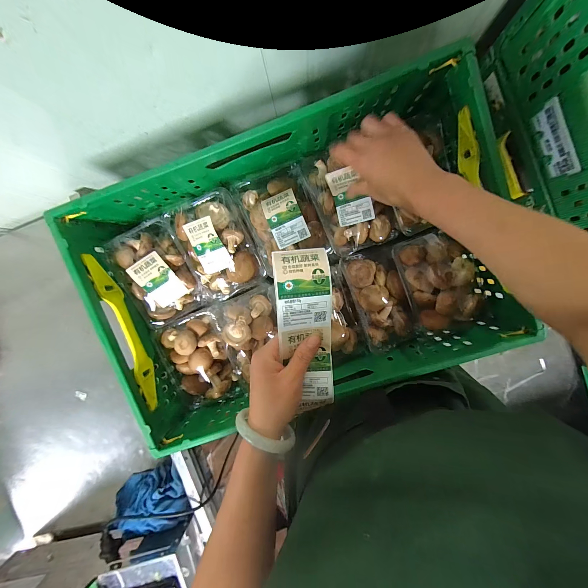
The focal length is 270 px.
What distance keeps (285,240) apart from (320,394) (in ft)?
0.782

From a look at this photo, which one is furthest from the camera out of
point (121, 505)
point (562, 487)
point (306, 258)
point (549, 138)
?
point (121, 505)

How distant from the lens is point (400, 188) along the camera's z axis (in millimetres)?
321

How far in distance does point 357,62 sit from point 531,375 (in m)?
1.427

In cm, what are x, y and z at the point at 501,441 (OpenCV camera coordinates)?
(14.4, 10.2, 18.8)

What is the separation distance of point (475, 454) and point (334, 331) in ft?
0.944

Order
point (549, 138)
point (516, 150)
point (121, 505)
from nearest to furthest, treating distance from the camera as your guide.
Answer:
point (549, 138) < point (516, 150) < point (121, 505)

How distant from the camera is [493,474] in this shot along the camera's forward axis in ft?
0.564

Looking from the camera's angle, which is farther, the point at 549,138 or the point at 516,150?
the point at 516,150

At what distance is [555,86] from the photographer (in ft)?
1.256

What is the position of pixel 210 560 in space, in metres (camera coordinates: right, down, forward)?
(-0.088, 0.281, 0.286)

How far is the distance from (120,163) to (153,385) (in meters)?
0.399

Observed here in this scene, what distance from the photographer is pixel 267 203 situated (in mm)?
437

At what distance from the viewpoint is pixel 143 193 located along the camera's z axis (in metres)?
0.432

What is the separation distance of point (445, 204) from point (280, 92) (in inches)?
13.60

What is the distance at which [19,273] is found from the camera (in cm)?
60.6

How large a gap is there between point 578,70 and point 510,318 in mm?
336

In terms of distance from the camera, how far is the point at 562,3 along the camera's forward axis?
0.338m

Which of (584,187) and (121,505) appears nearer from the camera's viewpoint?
(584,187)

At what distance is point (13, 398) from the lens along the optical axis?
613 millimetres

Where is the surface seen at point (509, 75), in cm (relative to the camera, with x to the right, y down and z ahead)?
(35.0, -35.4, 44.1)

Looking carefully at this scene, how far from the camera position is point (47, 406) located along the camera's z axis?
0.604 metres

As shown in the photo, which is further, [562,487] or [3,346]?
[3,346]
